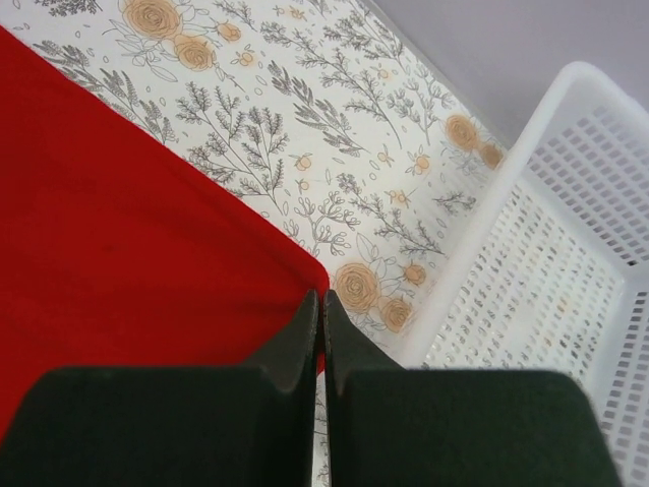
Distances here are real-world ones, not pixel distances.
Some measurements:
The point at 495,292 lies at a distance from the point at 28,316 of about 350 millimeters.
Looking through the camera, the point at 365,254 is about 319 millimeters away.
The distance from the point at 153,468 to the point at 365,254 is 294 millimeters.
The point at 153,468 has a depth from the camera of 29 millimeters.
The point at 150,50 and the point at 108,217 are 133 millimeters apart.
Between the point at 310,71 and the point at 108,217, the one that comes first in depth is the point at 108,217.
